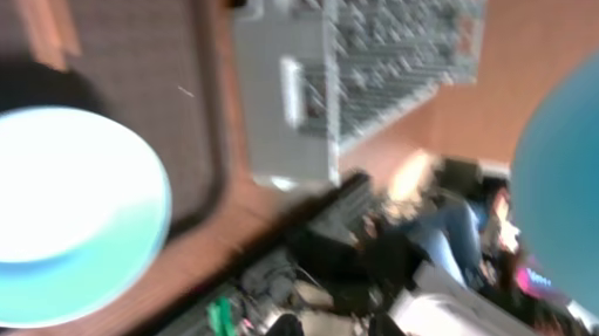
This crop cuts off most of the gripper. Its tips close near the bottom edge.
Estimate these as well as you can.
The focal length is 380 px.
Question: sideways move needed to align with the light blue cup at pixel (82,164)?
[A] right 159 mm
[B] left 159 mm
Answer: [B] left 159 mm

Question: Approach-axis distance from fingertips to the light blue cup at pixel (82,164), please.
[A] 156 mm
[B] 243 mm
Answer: [A] 156 mm

